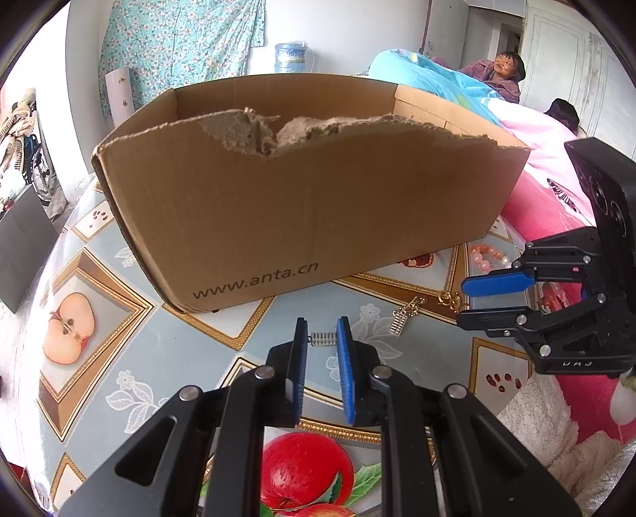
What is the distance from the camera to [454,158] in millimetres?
121

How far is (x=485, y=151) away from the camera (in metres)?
0.124

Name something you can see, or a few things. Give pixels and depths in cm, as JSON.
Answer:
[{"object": "torn cardboard box", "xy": [301, 206], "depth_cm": 11.3}]

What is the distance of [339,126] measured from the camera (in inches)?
3.43

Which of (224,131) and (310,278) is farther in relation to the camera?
(310,278)

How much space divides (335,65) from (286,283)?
237.6 cm

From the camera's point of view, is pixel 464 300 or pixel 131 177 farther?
pixel 464 300

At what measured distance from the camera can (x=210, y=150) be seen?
0.249 ft

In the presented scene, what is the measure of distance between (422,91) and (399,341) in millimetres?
303

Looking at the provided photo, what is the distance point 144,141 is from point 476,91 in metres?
0.859

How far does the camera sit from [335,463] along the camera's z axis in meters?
0.097

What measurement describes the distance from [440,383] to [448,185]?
0.128 metres

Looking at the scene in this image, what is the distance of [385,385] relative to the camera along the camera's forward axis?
73mm

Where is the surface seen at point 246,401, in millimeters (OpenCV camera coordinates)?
(-22, 41, 65)

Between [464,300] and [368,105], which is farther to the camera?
[368,105]

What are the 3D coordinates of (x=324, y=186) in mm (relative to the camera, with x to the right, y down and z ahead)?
(3, -38, 109)

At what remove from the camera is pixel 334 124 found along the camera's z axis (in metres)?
0.086

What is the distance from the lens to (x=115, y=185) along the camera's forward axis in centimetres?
6.7
